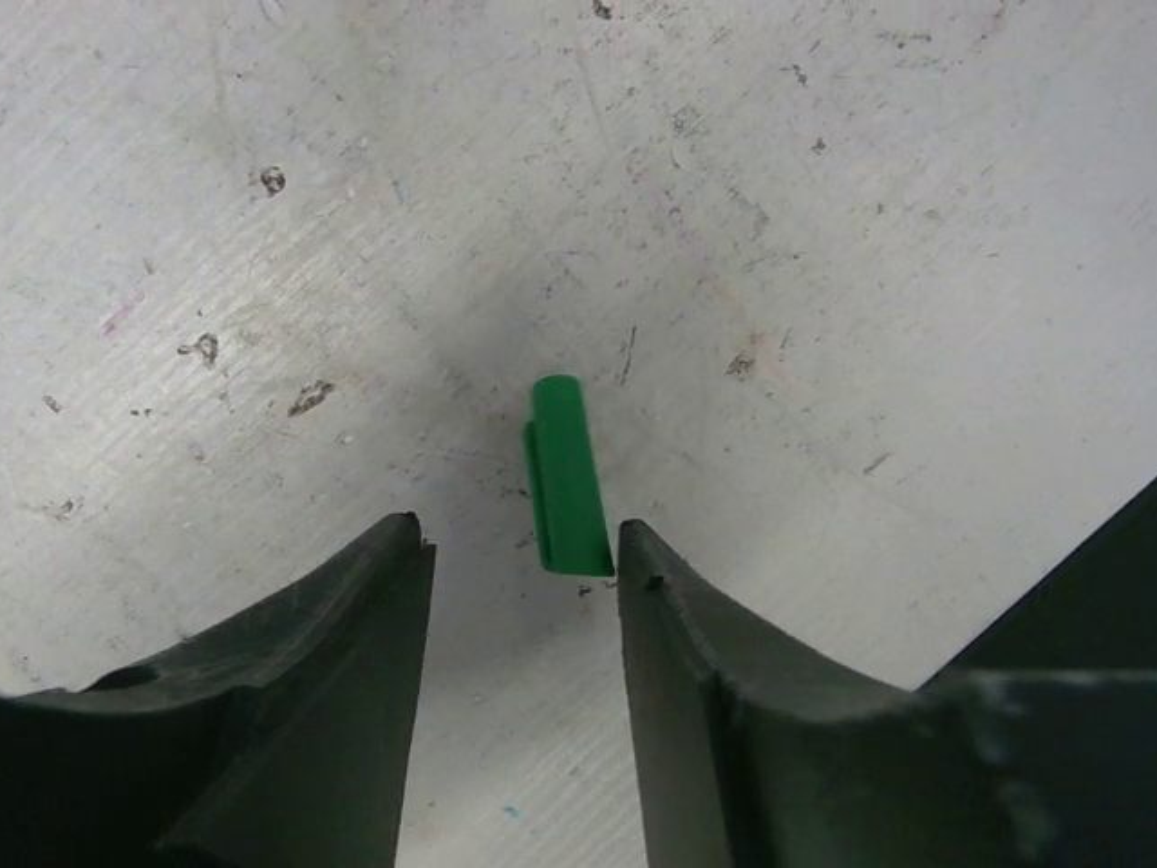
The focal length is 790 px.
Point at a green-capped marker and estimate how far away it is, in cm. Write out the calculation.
Position in the image: (561, 462)
Endpoints: (544, 379), (578, 573)
Apparent size = √((578 − 544)² + (573 − 379)²) = 197 px
Physical size ≈ 4.3 cm
Depth = focal length × physical size / apparent size = 790 × 4.3 / 197 = 17.2 cm
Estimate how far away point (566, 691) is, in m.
0.188
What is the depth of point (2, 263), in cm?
15.4
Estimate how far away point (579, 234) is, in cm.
16.9
